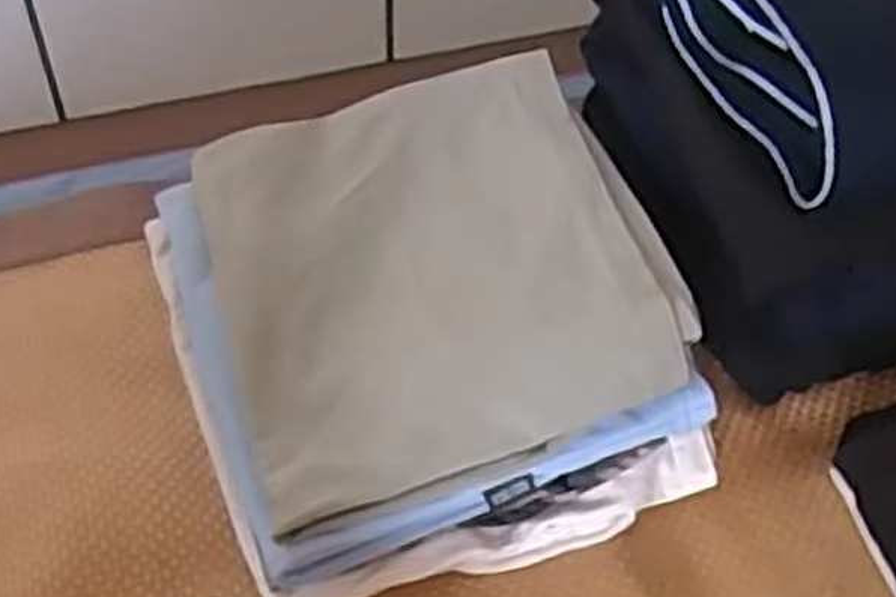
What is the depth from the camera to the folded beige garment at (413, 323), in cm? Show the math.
Edges: (233, 377), (665, 249)
True size across the line of sight ≈ 23.5 cm
Size in the image = √((665 − 233)² + (377 − 249)²) = 451 px
Focal length ≈ 1150 px
Depth = focal length × true size ÷ size in the image = 1150 × 23.5 ÷ 451 = 59.9 cm
